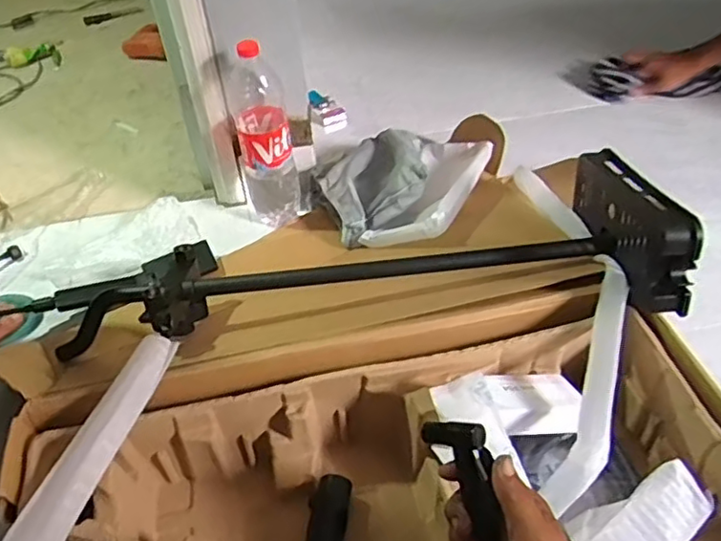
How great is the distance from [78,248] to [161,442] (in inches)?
20.44

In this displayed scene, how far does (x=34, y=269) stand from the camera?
104.9 centimetres

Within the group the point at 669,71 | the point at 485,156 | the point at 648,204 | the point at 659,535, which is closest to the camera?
the point at 659,535

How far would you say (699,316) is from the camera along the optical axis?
3.302 feet

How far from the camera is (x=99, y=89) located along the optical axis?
1610mm

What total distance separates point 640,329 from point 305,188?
0.62 m

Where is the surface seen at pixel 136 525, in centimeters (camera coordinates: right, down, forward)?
(-24.2, 27.4, 67.6)

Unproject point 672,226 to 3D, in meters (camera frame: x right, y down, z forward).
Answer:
(0.348, -0.049, 0.700)

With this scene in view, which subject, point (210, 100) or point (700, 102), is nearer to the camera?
point (210, 100)

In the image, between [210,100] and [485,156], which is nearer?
[210,100]

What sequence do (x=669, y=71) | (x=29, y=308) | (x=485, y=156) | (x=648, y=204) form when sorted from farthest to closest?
1. (x=669, y=71)
2. (x=485, y=156)
3. (x=29, y=308)
4. (x=648, y=204)

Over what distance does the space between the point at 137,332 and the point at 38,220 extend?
48.5cm

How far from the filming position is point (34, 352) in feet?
2.79

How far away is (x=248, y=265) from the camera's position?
1045 millimetres

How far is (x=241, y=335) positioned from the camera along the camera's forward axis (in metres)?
0.83

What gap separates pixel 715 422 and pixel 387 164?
0.66 meters

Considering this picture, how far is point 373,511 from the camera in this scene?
720 millimetres

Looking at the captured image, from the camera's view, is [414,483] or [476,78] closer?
[414,483]

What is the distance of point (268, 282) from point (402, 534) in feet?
1.23

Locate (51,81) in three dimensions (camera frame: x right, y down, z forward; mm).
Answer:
(-811, -494, 1647)

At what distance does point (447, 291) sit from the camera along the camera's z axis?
0.85 metres

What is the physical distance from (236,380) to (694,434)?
0.51m

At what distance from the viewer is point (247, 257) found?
1054 millimetres
